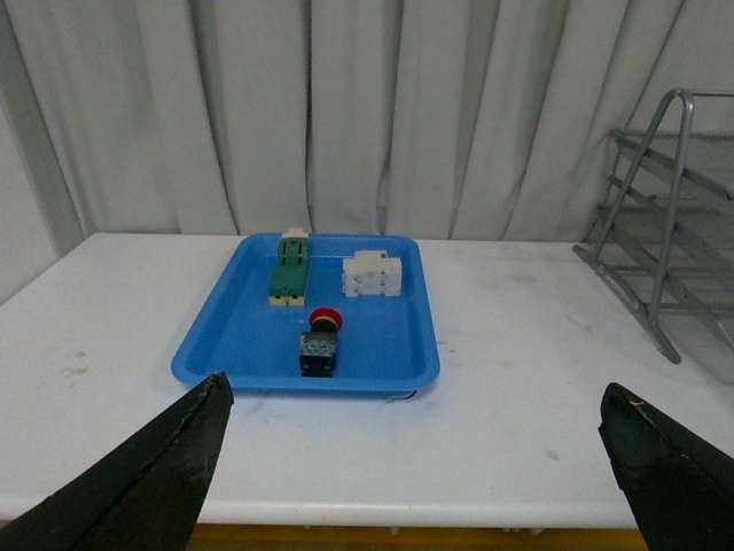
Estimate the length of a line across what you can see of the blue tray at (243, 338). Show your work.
Real span ≈ 26.3 cm
Opposite edges: (202, 309), (431, 317)
Apparent span = √((431 - 202)² + (317 - 309)²) = 229 px
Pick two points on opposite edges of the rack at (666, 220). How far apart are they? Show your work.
Real span ≈ 26.8 cm
Opposite edges: (653, 115), (653, 338)
Apparent span = 338 - 115 = 223 px
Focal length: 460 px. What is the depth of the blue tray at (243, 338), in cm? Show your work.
Distance from the camera = focal length · real span / apparent span = 460 · 26.3 / 229 = 52.8 cm
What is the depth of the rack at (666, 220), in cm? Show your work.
Distance from the camera = focal length · real span / apparent span = 460 · 26.8 / 223 = 55.3 cm
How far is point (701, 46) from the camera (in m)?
0.592
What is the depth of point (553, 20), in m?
0.584
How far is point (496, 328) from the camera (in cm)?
56.0
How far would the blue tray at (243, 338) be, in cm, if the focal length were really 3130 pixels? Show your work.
Distance from the camera = focal length · real span / apparent span = 3130 · 26.3 / 229 = 359.5 cm
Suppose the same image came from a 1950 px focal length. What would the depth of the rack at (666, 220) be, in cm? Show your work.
Distance from the camera = focal length · real span / apparent span = 1950 · 26.8 / 223 = 234.3 cm
